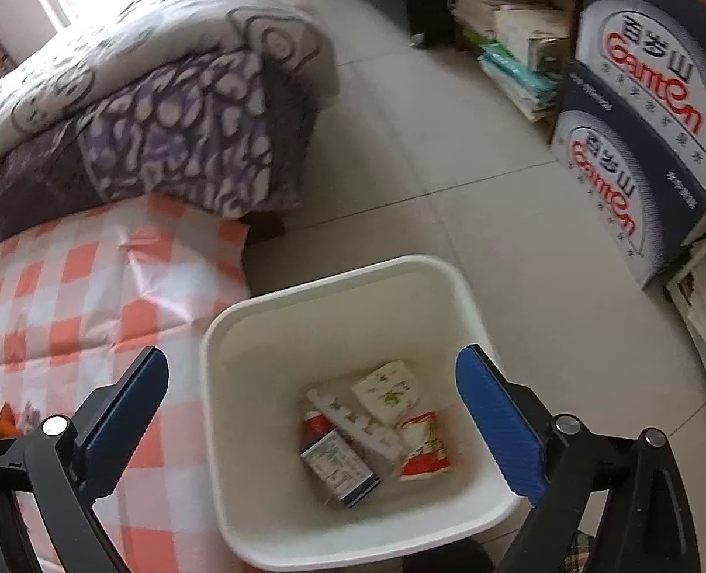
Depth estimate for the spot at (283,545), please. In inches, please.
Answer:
9.3
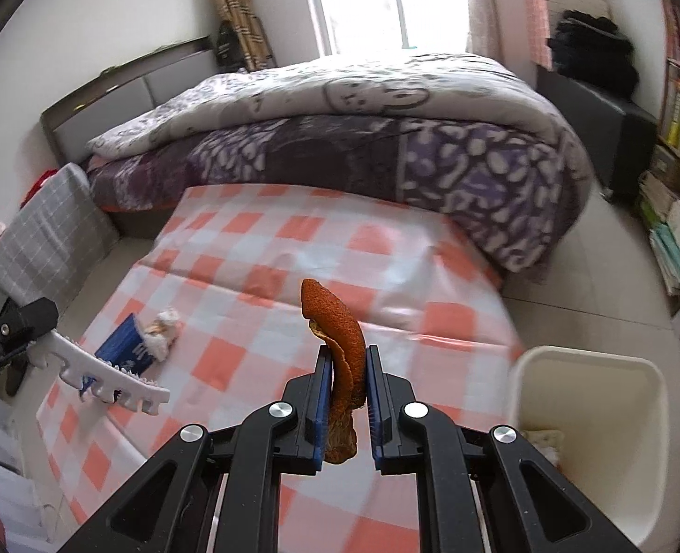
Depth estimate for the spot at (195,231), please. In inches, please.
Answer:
19.1
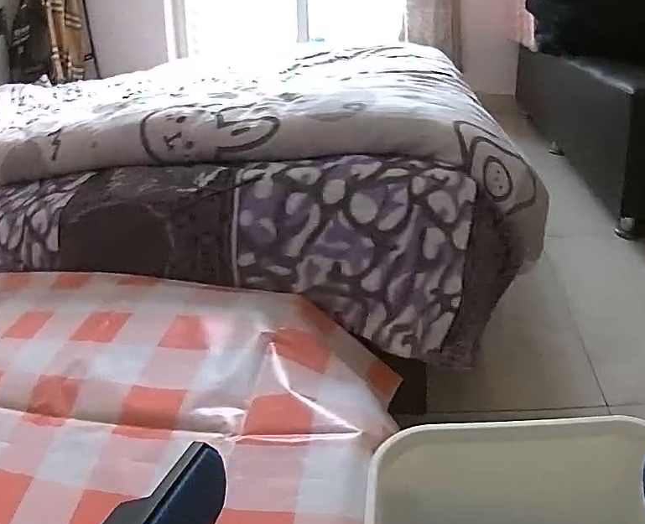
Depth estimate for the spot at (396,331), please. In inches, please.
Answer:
21.3
